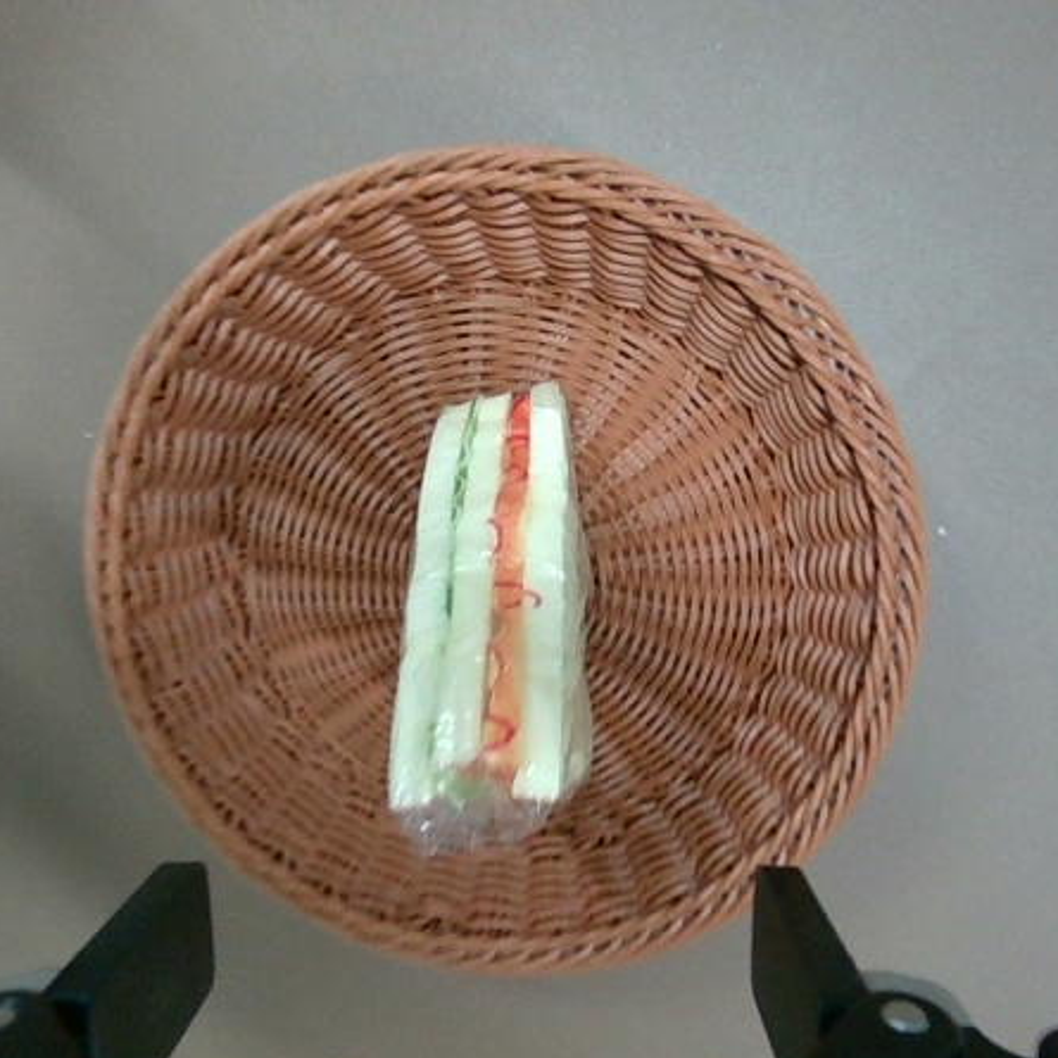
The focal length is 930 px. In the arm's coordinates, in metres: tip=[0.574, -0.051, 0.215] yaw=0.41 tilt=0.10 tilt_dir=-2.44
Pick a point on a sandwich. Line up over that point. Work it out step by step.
Sandwich: pixel (490, 624)
Going straight down, the gripper lands at: (548, 696)
Error right in the picture ≈ -0.018 m
Error up in the picture ≈ 0.018 m
Picture right, in the arm's axes = (cos(yaw), sin(yaw)) = (cos(0.41), sin(0.41)) = (0.917, 0.399)
Picture up, in the arm's axes = (-sin(yaw), cos(yaw)) = (-0.399, 0.917)
Move = error right × picture right + error up × picture up = -0.018 × (0.917, 0.399) + 0.018 × (-0.399, 0.917) = (-0.024, 0.009) m
Goal = tip + move = (0.574, -0.051) + (-0.024, 0.009) = (0.550, -0.042) m
Length of the move = √((-0.024)² + 0.009²) = 0.026 m
Lined up already (within 0.02 m)? 0.026 ≥ 0.02, so no
